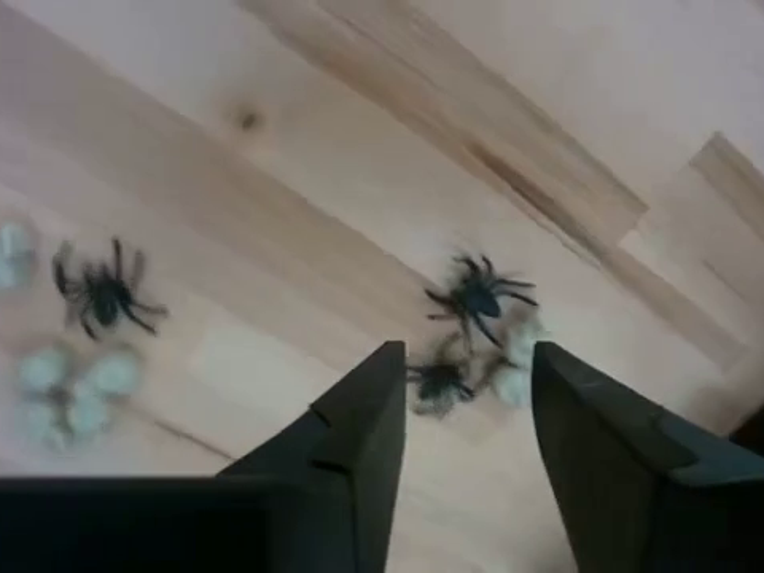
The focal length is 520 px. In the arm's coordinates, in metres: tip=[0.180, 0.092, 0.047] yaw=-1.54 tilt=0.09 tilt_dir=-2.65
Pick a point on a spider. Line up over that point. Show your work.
Spider: at (96, 293)
Where the gripper would land: (459, 266)
Error right in the picture ≈ -0.107 m
Error up in the picture ≈ -0.004 m
Picture right, in the arm's axes = (cos(yaw), sin(yaw)) = (cos(-1.54), sin(-1.54)) = (0.031, -1.000)
Picture up, in the arm's axes = (-sin(yaw), cos(yaw)) = (1.000, 0.031)
Move = error right × picture right + error up × picture up = -0.107 × (0.031, -1.000) + (-0.004) × (1.000, 0.031) = (-0.007, 0.107) m
Target = tip + move = (0.180, 0.092) + (-0.007, 0.107) = (0.173, 0.199) m
Distance to move = √((-0.007)² + 0.107²) = 0.107 m
Lined up to begin with (within 0.02 m)? 0.107 ≥ 0.02, so no
